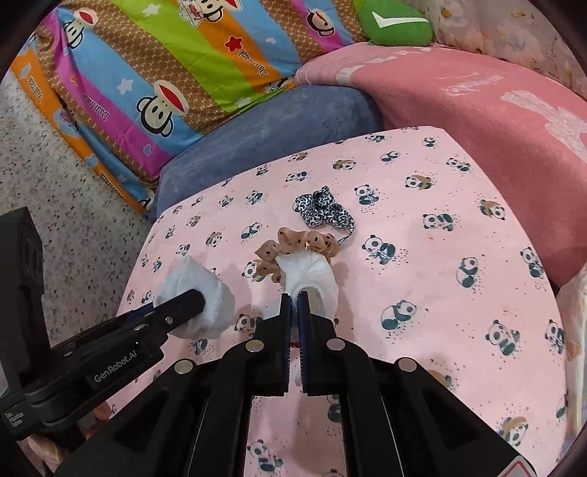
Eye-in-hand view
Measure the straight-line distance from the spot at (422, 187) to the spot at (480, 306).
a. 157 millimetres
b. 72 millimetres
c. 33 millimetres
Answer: a
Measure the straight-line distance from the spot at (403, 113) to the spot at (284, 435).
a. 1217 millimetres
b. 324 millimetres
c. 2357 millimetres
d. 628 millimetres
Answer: d
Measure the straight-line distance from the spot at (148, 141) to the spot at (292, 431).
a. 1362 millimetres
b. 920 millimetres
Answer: b
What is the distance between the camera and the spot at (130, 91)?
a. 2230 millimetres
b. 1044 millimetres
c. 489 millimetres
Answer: c
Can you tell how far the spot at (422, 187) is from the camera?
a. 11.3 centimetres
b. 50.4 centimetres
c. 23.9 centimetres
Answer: c
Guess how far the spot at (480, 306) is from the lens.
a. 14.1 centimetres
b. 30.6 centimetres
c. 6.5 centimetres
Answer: a
